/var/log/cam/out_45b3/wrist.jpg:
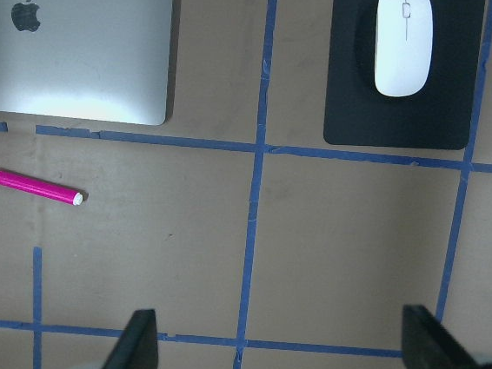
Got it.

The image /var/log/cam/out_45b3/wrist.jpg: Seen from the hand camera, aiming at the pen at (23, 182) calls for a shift up.
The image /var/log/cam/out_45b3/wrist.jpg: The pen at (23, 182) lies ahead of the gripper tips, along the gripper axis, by 29.1cm.
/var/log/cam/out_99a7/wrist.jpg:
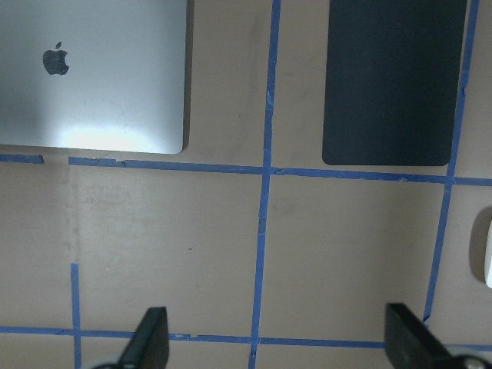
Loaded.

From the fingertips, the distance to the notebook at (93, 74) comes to 38.4cm.
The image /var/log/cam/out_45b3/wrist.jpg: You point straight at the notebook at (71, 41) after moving 20.0cm to the left and 16.6cm up.
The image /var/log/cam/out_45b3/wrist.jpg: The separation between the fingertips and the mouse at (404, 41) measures 35.5cm.
